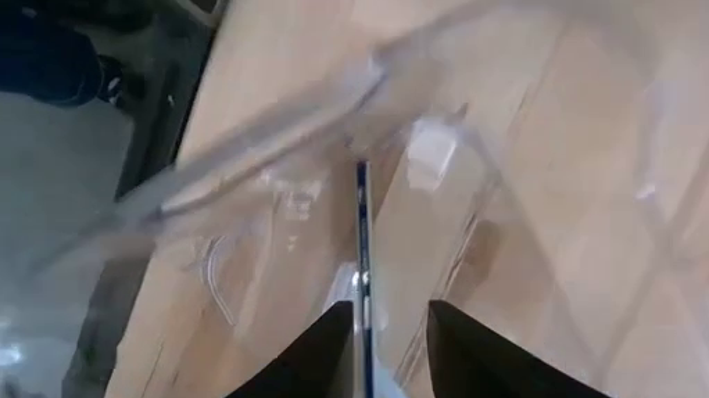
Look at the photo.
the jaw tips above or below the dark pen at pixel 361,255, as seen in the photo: below
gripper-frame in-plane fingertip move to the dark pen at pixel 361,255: left: 0.6 centimeters, down: 2.5 centimeters
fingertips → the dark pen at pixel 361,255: 10.4 centimeters
